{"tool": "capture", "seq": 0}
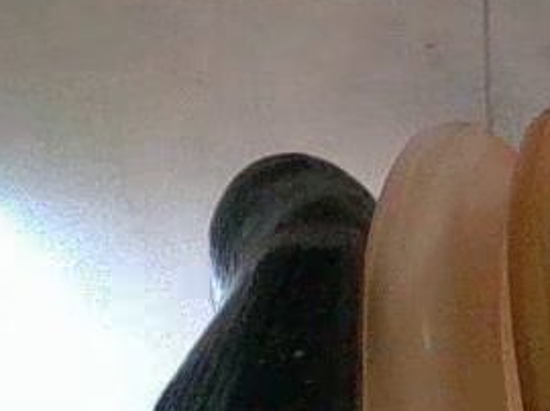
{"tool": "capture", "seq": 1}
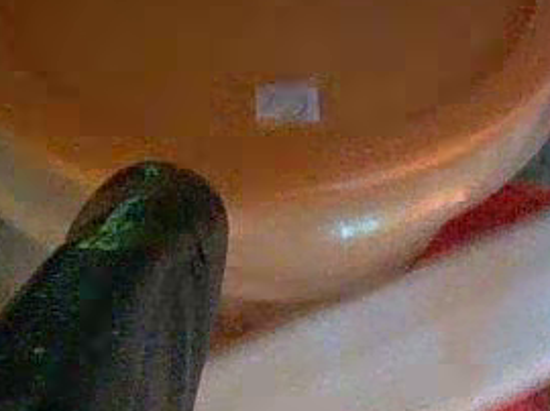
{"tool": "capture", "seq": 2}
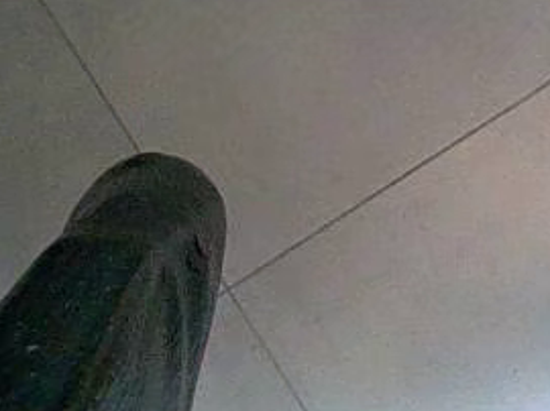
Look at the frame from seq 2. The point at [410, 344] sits 0.687 metres from the camera.
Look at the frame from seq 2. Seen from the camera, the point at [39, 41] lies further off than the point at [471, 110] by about 0.138 metres.
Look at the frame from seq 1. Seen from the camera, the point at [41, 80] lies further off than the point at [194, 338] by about 0.067 metres.
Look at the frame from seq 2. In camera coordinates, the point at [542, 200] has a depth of 0.622 metres.
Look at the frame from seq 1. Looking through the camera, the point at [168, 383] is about 0.083 metres away.
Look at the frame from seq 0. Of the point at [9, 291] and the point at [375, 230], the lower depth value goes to the point at [375, 230].
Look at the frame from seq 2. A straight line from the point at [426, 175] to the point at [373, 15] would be 0.135 metres long.
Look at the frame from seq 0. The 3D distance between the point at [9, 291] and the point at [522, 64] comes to 0.529 metres.
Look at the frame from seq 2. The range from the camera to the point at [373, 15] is 0.644 metres.
